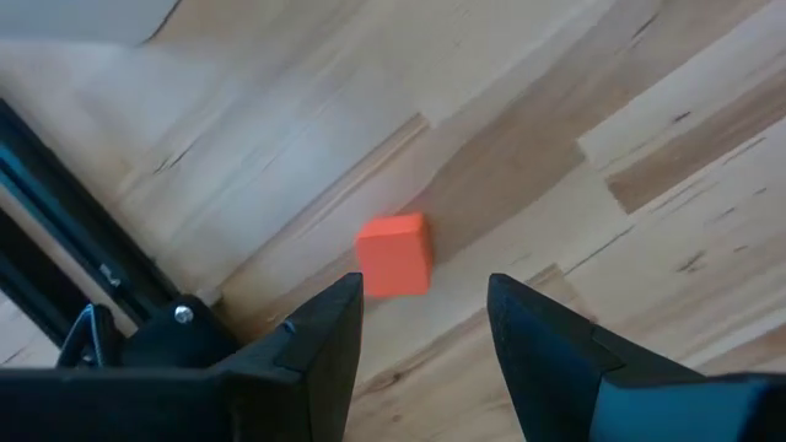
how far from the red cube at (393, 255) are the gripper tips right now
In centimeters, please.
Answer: The straight-line distance between the gripper tips and the red cube at (393, 255) is 6.8 cm.
